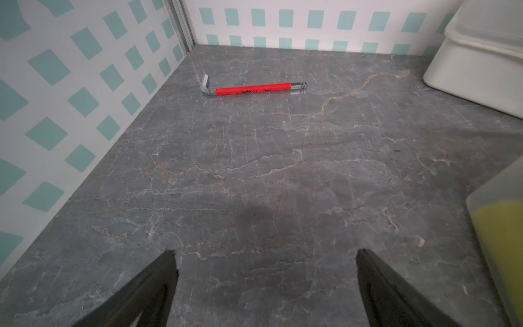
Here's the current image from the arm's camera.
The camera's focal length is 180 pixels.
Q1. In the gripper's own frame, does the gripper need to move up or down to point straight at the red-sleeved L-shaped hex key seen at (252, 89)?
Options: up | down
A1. up

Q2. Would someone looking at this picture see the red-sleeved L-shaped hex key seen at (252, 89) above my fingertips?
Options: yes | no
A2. yes

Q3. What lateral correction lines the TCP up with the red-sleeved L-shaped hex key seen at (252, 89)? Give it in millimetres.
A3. Left: 19 millimetres.

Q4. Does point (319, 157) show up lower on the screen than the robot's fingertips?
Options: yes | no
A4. no

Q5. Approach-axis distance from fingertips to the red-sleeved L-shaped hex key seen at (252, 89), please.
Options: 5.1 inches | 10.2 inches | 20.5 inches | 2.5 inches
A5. 10.2 inches

